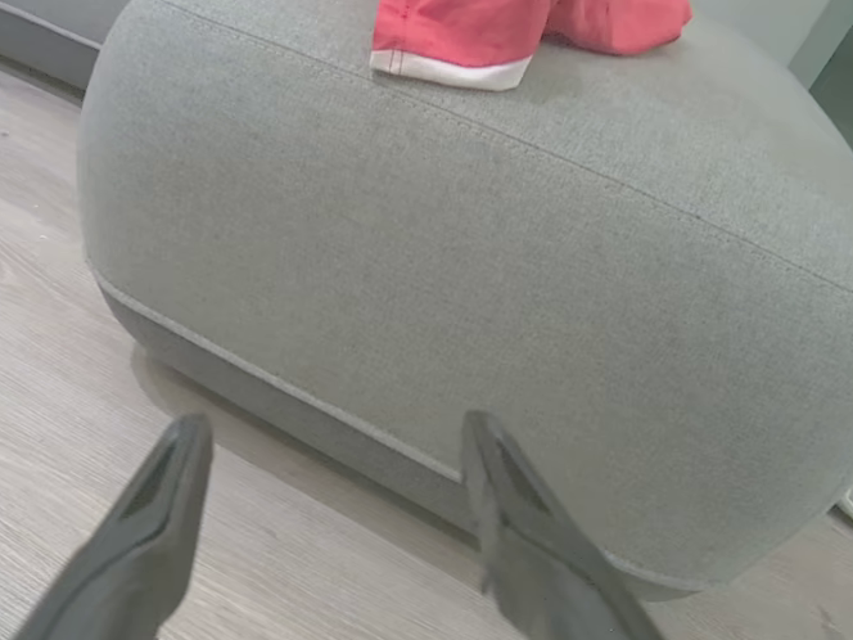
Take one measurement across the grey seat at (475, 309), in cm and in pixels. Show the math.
Actual size ≈ 33.5 cm
Opposite edges: (408, 502), (567, 50)
Apparent size = √((567 − 408)² + (502 − 50)²) = 479 px
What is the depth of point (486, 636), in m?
0.509
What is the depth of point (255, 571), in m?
0.500
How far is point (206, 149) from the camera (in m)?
0.413
